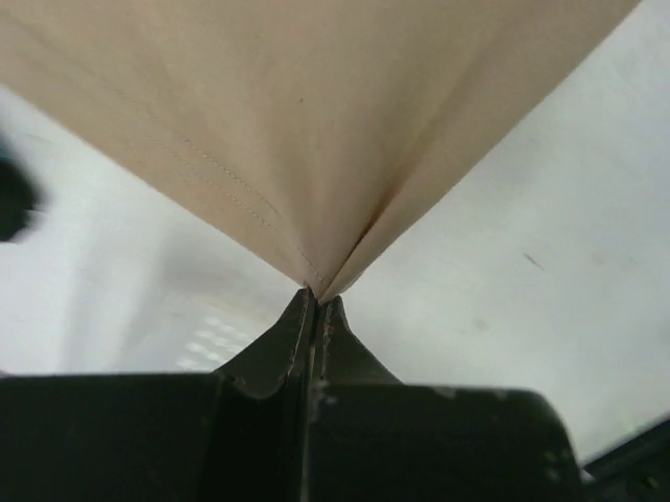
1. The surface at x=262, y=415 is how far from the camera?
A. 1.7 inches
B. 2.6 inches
A. 1.7 inches
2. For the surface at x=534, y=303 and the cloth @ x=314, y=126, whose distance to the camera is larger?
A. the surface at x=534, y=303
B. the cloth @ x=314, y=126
A. the surface at x=534, y=303
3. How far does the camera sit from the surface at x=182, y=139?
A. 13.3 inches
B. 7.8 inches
B. 7.8 inches
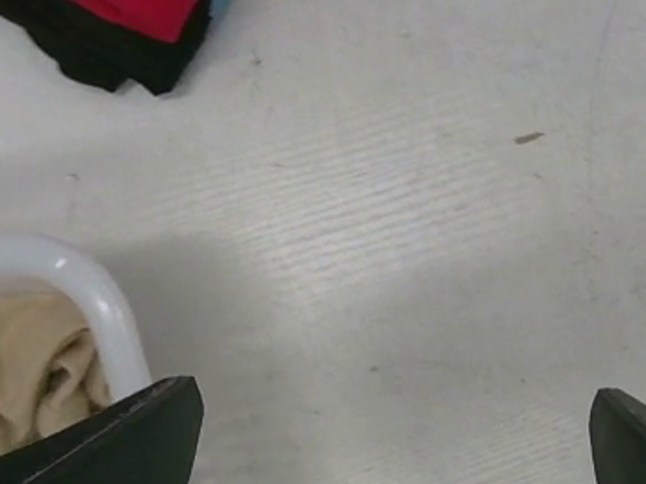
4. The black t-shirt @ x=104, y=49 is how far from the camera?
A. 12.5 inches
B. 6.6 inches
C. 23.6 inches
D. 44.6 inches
A. 12.5 inches
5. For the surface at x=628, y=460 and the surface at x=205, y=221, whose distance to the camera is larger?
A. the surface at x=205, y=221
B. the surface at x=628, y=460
A. the surface at x=205, y=221
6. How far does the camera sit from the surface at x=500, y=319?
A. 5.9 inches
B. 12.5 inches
B. 12.5 inches
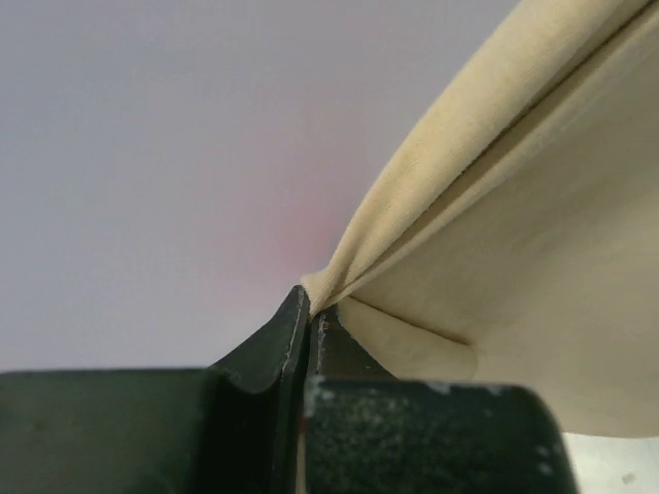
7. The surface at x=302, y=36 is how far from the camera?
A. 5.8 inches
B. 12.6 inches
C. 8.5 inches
B. 12.6 inches
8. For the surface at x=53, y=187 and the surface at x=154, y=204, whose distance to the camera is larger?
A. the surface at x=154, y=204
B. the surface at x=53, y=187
A. the surface at x=154, y=204
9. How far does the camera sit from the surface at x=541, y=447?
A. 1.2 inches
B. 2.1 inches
A. 1.2 inches
